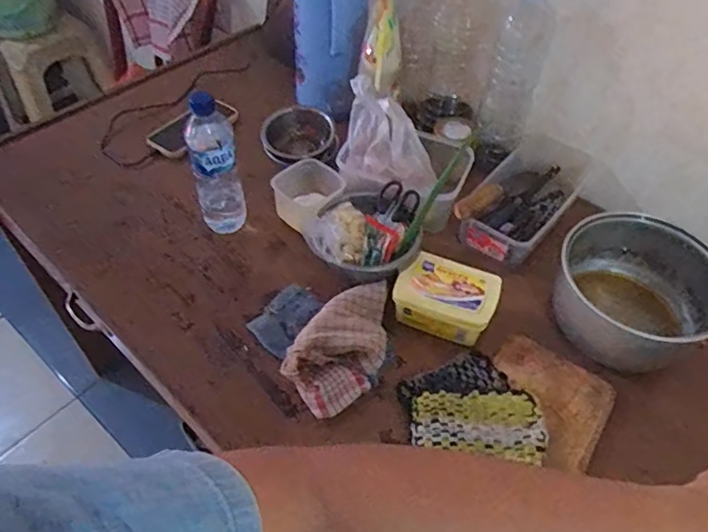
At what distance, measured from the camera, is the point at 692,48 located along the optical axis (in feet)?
2.378

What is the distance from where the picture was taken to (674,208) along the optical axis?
33.40 inches

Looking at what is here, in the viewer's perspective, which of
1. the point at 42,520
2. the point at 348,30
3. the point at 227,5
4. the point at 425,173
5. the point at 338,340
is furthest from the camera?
the point at 227,5

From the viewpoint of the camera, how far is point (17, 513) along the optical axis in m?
0.199

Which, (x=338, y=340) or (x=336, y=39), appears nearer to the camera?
(x=338, y=340)

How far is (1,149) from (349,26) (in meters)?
0.642

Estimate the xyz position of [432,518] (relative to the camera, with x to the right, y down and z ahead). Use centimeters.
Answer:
(4.0, 13.0, 28.5)

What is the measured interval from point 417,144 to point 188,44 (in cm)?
99.0

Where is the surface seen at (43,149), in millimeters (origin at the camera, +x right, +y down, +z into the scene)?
(-546, -204, 971)

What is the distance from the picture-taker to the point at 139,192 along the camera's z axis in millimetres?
1030

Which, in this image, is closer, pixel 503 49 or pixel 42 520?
pixel 42 520

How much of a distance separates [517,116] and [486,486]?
77.3 centimetres

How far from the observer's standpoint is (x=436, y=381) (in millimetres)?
707

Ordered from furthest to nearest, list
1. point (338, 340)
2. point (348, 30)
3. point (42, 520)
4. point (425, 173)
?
point (348, 30), point (425, 173), point (338, 340), point (42, 520)

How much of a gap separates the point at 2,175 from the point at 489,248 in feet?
2.841

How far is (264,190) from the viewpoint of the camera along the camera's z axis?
3.058 feet

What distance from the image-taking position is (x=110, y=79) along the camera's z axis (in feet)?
6.210

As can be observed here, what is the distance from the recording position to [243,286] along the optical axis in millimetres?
823

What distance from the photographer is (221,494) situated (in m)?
0.260

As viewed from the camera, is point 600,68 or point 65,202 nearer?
point 600,68

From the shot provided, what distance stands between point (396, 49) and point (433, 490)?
0.760 m

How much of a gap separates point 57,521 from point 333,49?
0.932 m

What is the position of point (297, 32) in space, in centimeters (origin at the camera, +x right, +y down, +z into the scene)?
(-10.0, -41.6, 98.3)
